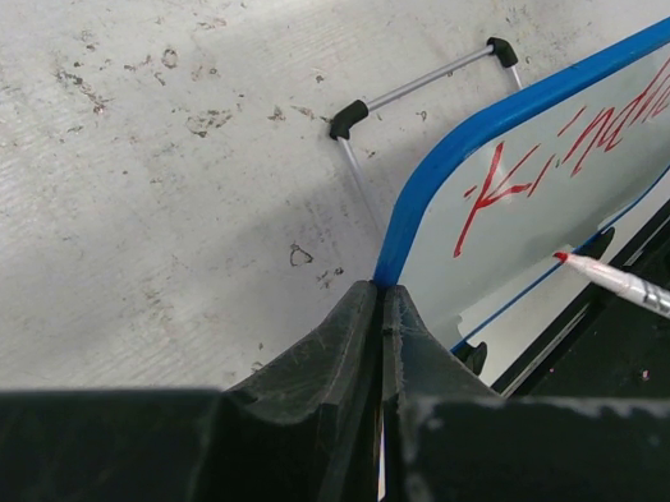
Input: Which way would a fan aimed from the marker at (639, 291) at the red lettering at (489, 198) push the air, left or right as seen by the camera?
Output: left
Input: If the red lettering at (489, 198) and the marker at (639, 291) were swept leftward together in the camera's view, which of the red lettering at (489, 198) or the marker at (639, 291) would be at the back, liable to be bumped from behind?
Output: the marker
Input: Suppose a toy car drives from the whiteboard at (545, 166) straight to the photo's right side. Does it have to cross the middle of the photo?
Output: no
Input: Flicking between left and right images of a stereo camera here, which would appear to jump more: the marker at (639, 291) or the red lettering at (489, 198)?
Output: the red lettering
Input: If the camera were focused on the red lettering at (489, 198), would switching to the marker at (639, 291) mean focusing farther away?
Output: yes
